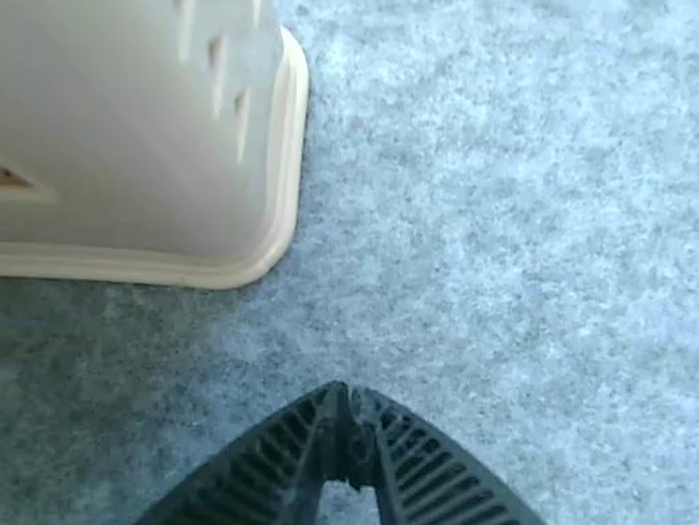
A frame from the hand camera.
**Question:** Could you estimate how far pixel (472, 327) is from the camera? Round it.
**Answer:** 15 cm

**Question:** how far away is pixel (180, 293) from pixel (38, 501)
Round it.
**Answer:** 6 cm

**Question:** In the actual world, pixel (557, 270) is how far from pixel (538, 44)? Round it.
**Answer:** 6 cm

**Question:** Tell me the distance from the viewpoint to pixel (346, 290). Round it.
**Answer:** 15 cm

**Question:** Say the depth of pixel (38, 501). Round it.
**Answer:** 14 cm

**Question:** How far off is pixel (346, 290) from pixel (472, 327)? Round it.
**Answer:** 3 cm

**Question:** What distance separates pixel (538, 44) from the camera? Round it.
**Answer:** 16 cm

